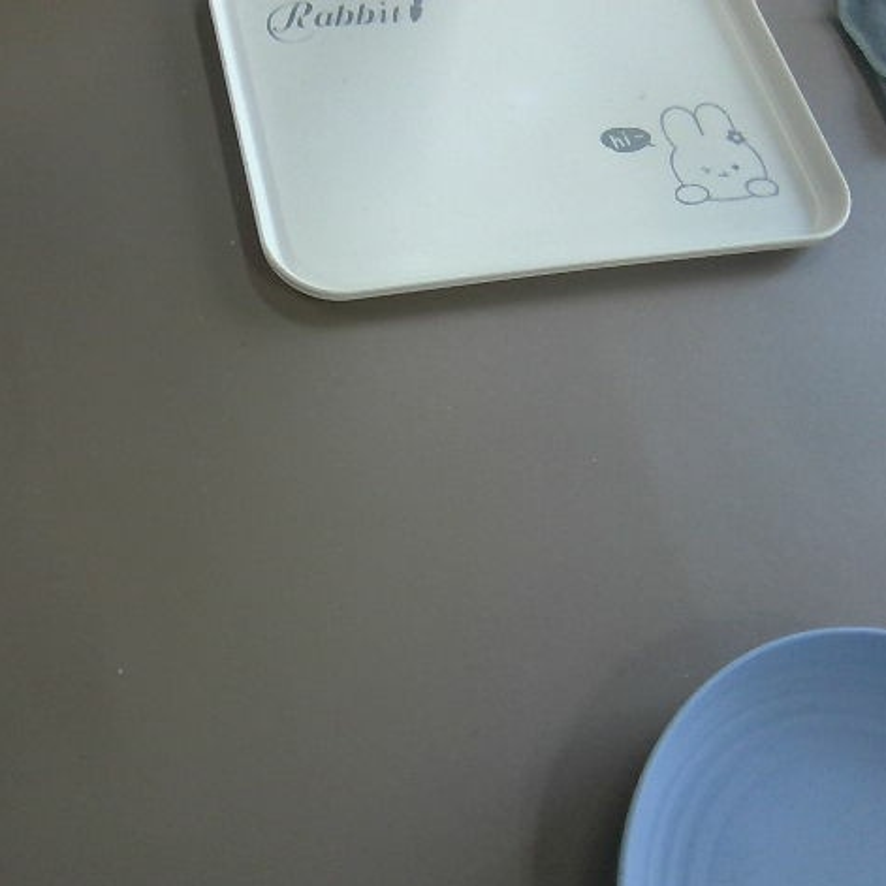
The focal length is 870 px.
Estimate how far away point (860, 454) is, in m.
0.403
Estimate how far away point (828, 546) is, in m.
0.383
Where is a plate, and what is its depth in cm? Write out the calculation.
Position in the image: (433, 142)
Opposite edges: (243, 149), (828, 149)
Size in pixels = 828 - 243 = 585 px
Real size ~ 31.0 cm
Depth = focal length * real size / size in pixels = 870 * 31.0 / 585 = 46.1 cm
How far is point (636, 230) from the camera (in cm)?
43.2
